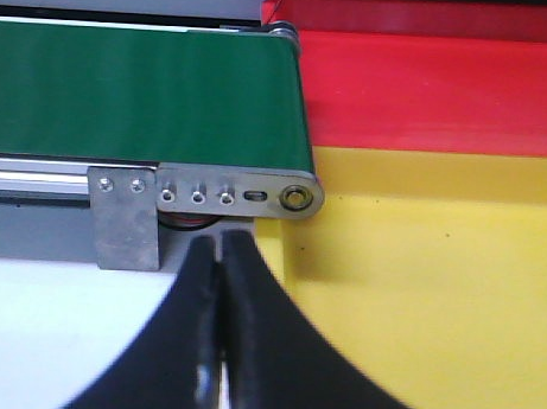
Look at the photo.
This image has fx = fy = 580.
Query: I need the width of the metal bracket at (122, 192). Answer in cm. Digits only.
Result: 3.4
Query: the depth at the metal bracket at (122, 192)? Answer in cm. Digits only.
Result: 29.1
Query: What depth would a depth sensor at the camera report for the yellow tray? Answer in cm. Digits only.
Result: 31.9
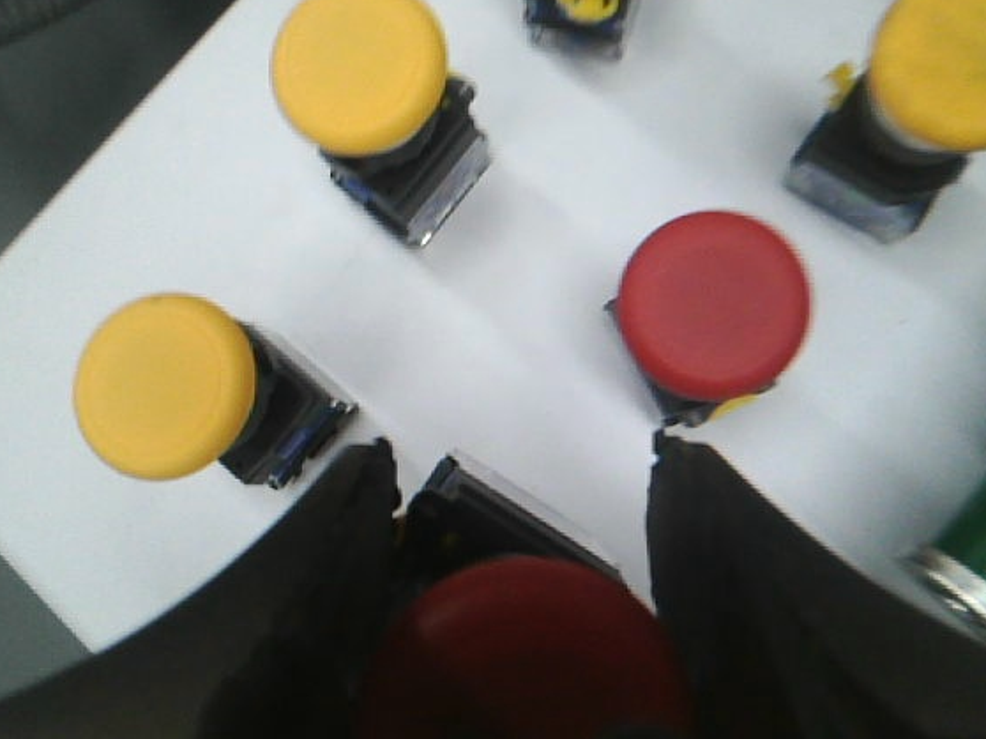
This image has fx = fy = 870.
Query: I need the width of the red button at (712, 303). Answer in cm. Digits only.
Result: 3.8
Query: the depth at the red button at (712, 303)? Answer in cm. Digits only.
Result: 17.2
Query: What depth would a depth sensor at the camera report for the yellow button at (166, 370)? Answer in cm. Digits only.
Result: 17.9
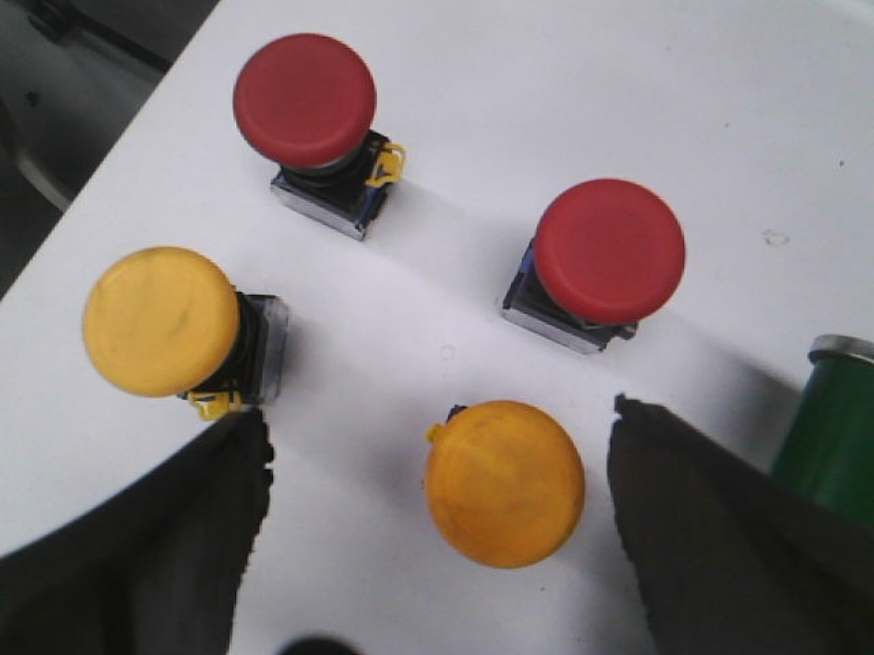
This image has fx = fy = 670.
Query: I need the width of the red round cap at (305, 92). Answer in cm. Digits only.
Result: 3.7
Query: the depth at the yellow button at (161, 313)? Answer in cm. Digits only.
Result: 16.8
Query: What depth would a depth sensor at the camera report for the red round cap at (305, 92)? Answer in cm. Digits only.
Result: 18.0
